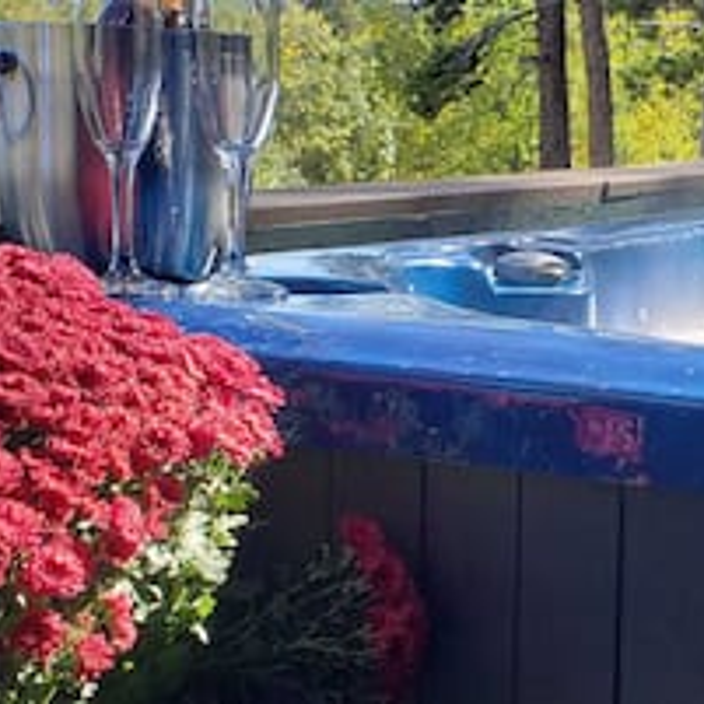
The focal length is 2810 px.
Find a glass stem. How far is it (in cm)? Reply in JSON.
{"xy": [120, 218], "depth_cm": 217.2}
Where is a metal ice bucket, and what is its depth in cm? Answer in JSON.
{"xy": [75, 166], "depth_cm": 214.2}
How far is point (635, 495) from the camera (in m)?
1.820
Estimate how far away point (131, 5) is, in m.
2.184
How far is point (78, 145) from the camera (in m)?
2.136
